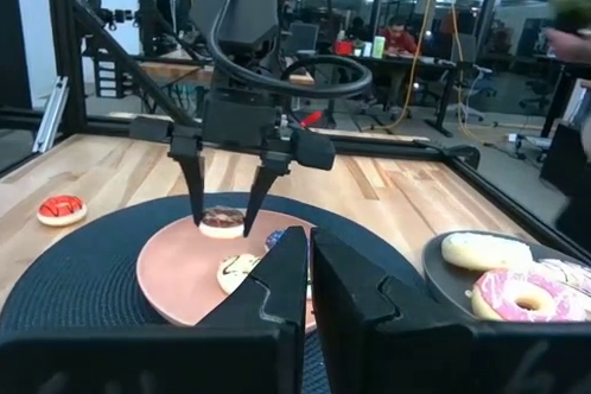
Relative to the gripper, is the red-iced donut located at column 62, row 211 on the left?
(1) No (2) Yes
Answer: (2)
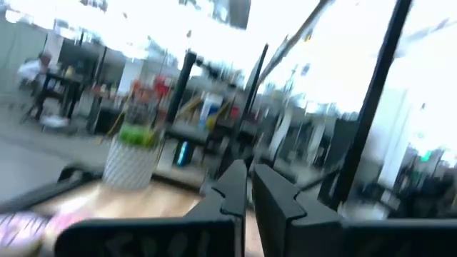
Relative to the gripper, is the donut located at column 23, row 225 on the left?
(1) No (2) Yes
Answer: (2)
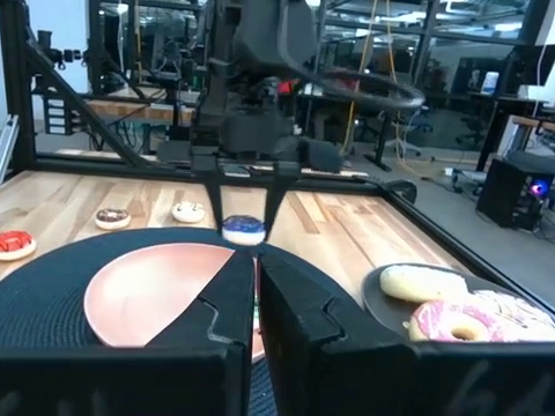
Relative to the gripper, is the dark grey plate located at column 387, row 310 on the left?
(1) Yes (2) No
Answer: (2)
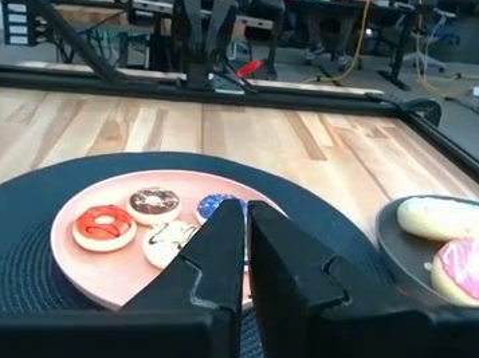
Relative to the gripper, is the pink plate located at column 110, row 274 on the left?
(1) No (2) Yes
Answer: (2)
